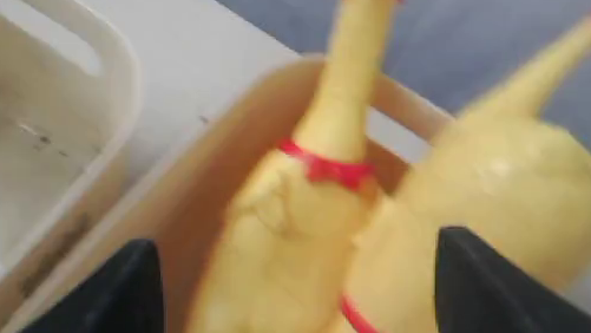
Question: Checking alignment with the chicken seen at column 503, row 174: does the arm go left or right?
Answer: right

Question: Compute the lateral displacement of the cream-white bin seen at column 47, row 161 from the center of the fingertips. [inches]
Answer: left: 6.4

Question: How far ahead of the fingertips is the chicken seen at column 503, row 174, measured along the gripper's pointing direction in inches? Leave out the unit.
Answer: 4.5

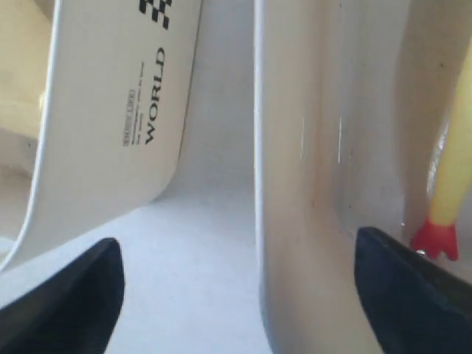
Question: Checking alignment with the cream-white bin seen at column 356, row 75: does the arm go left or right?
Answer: right

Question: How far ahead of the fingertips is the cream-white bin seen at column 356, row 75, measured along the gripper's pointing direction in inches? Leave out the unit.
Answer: 5.6

